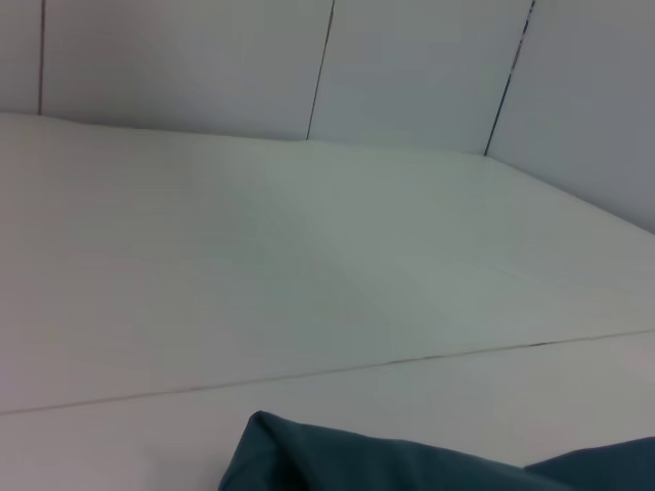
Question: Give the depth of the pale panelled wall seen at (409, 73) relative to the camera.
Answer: Around 103.7 centimetres.

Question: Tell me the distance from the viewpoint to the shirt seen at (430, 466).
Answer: 33.1 centimetres.

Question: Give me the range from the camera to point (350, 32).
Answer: Looks like 95.9 centimetres.

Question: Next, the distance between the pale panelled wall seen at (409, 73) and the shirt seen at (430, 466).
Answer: About 82.1 centimetres apart.

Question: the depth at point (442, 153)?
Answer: 113.7 centimetres from the camera.

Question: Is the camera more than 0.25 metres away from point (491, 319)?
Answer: yes

